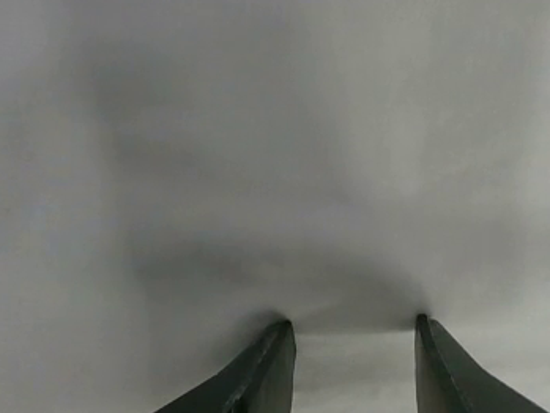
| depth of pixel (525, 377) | 173mm |
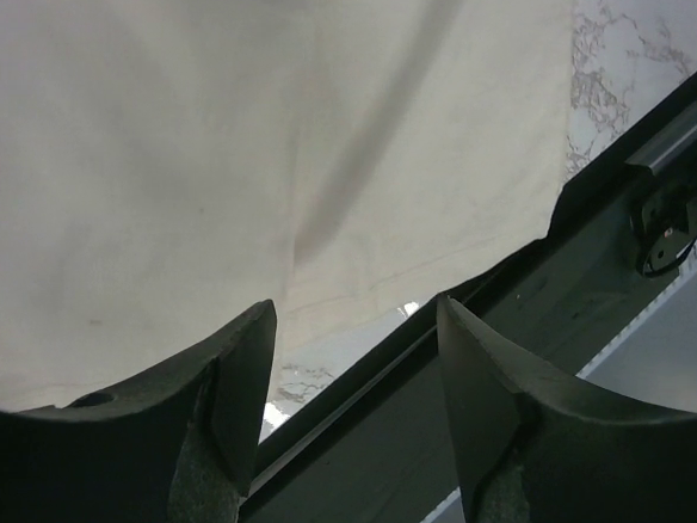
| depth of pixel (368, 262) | 245mm |
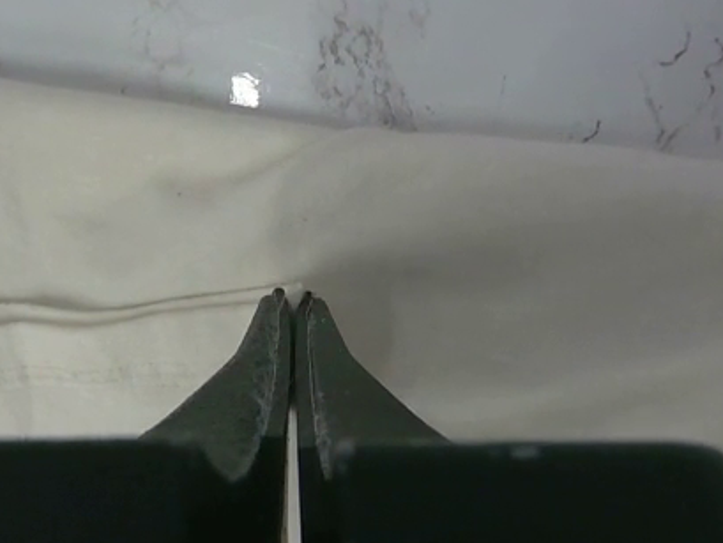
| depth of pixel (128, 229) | 171mm |
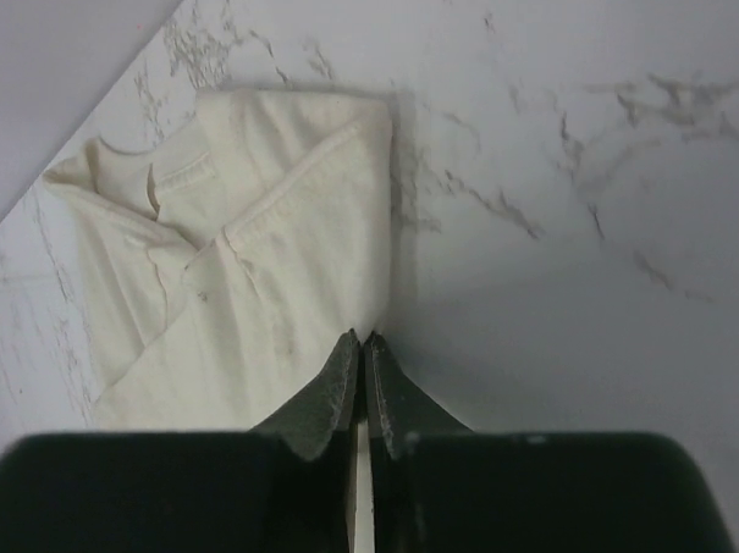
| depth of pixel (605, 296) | 106mm |
